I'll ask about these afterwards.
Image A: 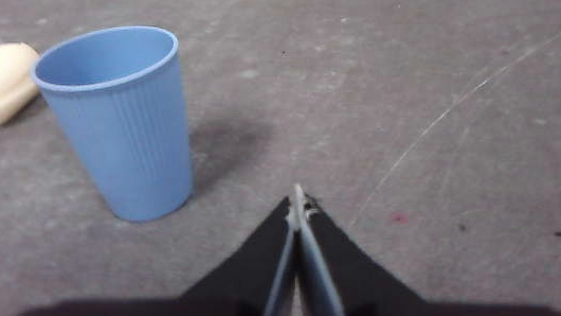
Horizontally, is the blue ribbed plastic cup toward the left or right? left
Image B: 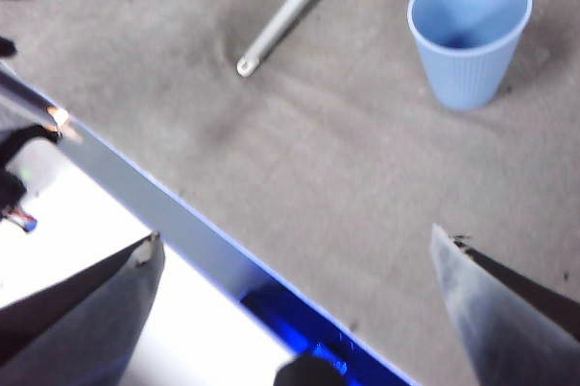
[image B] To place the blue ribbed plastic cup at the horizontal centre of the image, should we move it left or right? left
